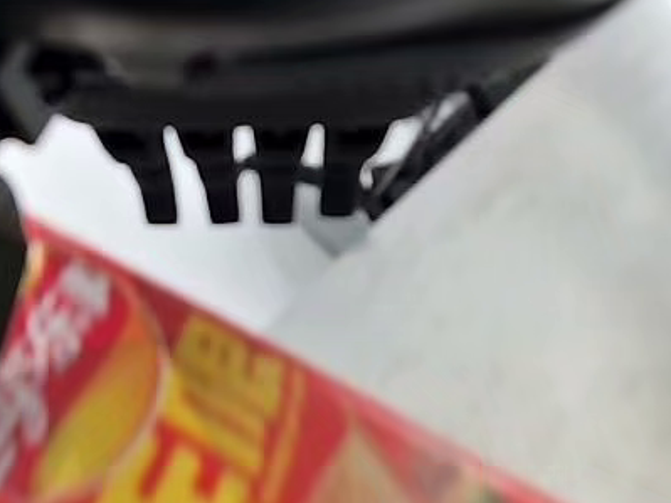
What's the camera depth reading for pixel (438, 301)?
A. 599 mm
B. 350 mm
B. 350 mm

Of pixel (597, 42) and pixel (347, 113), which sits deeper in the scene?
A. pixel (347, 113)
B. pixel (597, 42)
B. pixel (597, 42)

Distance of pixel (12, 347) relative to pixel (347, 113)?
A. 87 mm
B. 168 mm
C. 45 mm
A. 87 mm

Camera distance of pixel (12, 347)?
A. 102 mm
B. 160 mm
A. 102 mm

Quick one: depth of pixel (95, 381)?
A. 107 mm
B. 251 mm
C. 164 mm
A. 107 mm

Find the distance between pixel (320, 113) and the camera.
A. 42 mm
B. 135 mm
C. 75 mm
C. 75 mm

